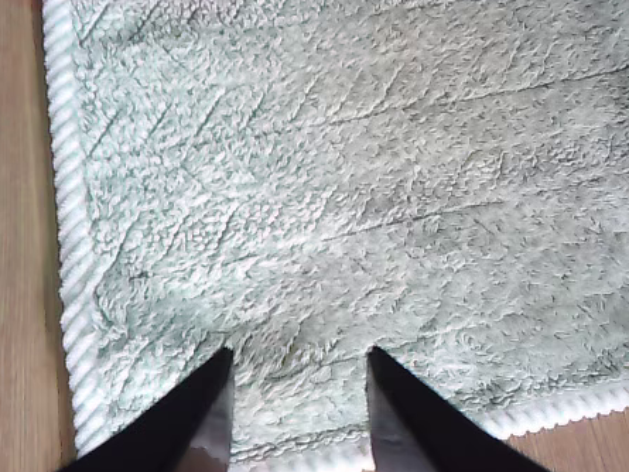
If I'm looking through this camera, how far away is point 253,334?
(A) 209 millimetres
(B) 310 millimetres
A
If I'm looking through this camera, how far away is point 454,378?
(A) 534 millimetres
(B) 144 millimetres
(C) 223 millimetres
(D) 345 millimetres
C
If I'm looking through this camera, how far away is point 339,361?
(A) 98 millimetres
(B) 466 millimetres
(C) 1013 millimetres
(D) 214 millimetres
D
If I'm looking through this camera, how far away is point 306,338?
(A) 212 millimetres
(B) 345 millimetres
A
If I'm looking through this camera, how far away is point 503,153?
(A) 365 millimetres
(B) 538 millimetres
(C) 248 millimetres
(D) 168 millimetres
C
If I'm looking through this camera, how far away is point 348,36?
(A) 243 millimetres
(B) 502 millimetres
A
